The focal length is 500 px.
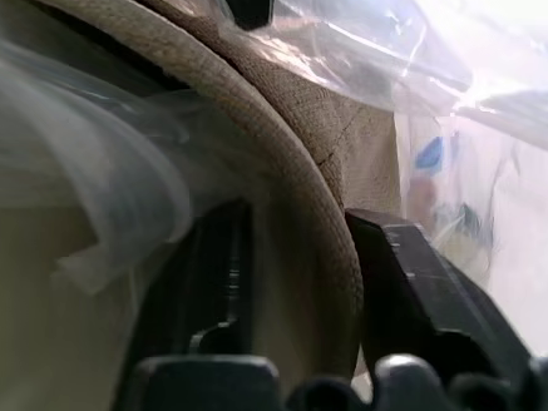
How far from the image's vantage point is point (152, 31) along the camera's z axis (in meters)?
0.08

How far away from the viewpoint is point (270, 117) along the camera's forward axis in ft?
0.26

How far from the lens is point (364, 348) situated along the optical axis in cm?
8.5

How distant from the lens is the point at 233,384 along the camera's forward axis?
0.06 meters

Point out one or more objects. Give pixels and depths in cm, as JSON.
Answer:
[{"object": "cap", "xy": [291, 138], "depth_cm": 8.1}]

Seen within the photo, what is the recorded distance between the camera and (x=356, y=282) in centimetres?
8.2

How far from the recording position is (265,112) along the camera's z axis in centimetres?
8.0

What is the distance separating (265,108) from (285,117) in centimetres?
1.4

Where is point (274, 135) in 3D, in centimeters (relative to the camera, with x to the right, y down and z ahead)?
(0.0, -1.1, 8.0)

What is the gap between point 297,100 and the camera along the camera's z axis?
0.321ft

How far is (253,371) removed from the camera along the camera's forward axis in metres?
0.06

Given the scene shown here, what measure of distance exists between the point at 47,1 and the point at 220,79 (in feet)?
0.11

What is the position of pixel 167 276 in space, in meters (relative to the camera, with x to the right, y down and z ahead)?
(-0.016, 0.011, 0.074)
